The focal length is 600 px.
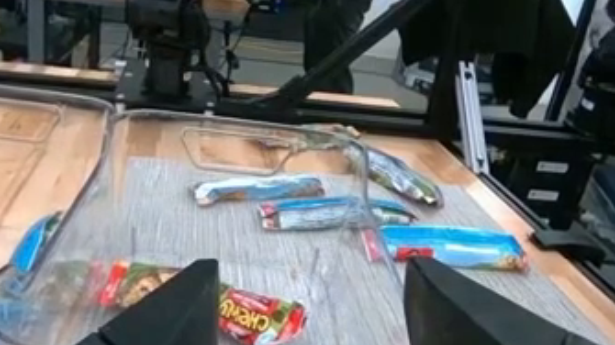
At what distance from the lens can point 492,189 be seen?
67.4 cm

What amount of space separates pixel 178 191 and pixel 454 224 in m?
0.259

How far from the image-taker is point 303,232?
500 millimetres

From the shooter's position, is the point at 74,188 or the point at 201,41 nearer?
the point at 74,188

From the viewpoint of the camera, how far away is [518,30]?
263.6cm

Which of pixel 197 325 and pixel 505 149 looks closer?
pixel 197 325

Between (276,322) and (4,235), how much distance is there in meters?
0.227

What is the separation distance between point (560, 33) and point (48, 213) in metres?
2.650

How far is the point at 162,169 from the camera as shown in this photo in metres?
0.577

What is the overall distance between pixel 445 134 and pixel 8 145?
532mm

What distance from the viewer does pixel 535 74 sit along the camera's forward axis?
2.681 meters

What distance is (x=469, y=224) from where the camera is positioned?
57.6 centimetres

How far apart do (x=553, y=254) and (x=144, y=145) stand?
16.32 inches

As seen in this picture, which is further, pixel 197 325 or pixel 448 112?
pixel 448 112

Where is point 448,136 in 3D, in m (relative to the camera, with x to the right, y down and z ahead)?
(0.184, -0.047, 0.800)

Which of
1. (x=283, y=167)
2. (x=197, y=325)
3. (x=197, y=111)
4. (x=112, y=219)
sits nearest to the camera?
(x=197, y=325)

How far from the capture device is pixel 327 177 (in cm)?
62.7

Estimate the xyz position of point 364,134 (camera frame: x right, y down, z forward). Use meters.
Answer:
(0.073, -0.049, 0.795)

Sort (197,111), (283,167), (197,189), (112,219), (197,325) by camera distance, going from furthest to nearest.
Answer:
1. (197,111)
2. (283,167)
3. (197,189)
4. (112,219)
5. (197,325)

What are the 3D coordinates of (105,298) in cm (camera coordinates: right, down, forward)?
(-12.3, 7.6, 35.0)

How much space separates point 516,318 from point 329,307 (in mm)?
334

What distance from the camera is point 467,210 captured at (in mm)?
611

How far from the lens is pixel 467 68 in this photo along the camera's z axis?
0.771m
